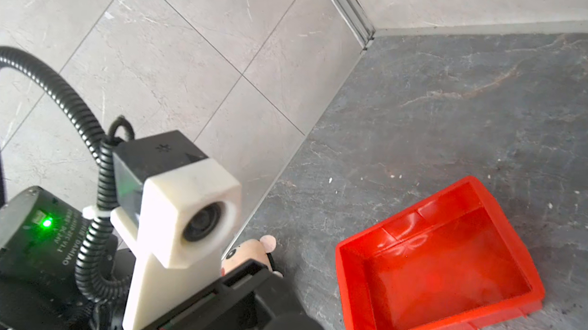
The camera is 39.3cm above the countertop.
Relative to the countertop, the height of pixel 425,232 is 1.6cm.
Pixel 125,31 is 38.6cm above the countertop.
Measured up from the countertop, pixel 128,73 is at 34.4cm.
